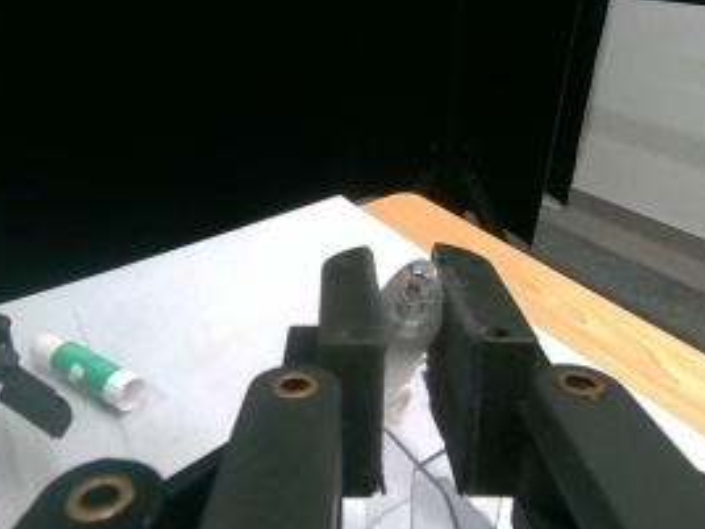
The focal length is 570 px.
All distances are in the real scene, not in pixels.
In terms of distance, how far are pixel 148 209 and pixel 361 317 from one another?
1.009 meters

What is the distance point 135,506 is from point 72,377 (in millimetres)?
384

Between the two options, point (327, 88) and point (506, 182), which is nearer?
point (327, 88)

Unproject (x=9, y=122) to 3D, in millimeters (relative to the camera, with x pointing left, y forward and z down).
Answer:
(494, 816, -205)

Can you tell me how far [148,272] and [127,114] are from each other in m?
0.496

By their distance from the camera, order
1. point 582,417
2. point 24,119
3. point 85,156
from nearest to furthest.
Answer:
point 582,417 → point 24,119 → point 85,156

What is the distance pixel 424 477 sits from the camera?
22.1 centimetres

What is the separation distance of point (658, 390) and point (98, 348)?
1.381 feet

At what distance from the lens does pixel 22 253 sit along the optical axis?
2.970 ft

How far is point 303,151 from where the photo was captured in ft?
3.931

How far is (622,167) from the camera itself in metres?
1.743

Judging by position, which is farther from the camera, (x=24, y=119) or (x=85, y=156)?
(x=85, y=156)

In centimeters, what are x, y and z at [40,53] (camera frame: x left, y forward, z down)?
(44.3, 80.5, -29.9)

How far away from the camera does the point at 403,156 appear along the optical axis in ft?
4.649

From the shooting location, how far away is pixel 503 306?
84mm

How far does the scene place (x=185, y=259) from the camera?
0.546 metres

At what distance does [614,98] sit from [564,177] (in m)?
0.316

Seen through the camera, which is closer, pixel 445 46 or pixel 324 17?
pixel 324 17

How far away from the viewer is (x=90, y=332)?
1.504 feet

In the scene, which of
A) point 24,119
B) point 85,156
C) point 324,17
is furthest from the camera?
point 324,17

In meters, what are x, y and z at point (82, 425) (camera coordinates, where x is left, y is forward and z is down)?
(0.179, 0.379, 0.107)

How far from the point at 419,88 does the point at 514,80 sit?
8.57 inches

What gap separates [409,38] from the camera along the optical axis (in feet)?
4.092
